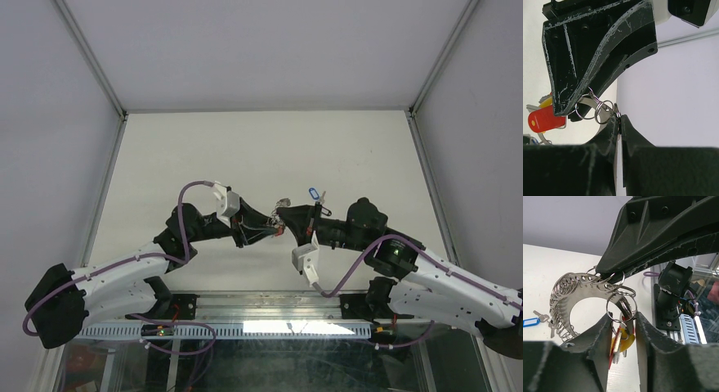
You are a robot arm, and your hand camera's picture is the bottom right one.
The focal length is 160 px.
Of point column 662, row 324 and point column 609, row 287, which one is farther from the camera? Answer: point column 662, row 324
Which one is more in the foreground, the yellow-tagged key at column 626, row 344 or point column 590, row 332? Answer: point column 590, row 332
Guess how far point column 702, row 331 is from the lens. Use millimetres. Roughly is fine. Answer: 454
How distant is the red-tagged key at column 613, row 349 from the yellow-tagged key at column 626, row 344, in millimetres? Roughly is fine. Answer: 16
What is the depth value of the red-tagged key at column 613, row 349, in millimetres? Roughly is fine. Answer: 126
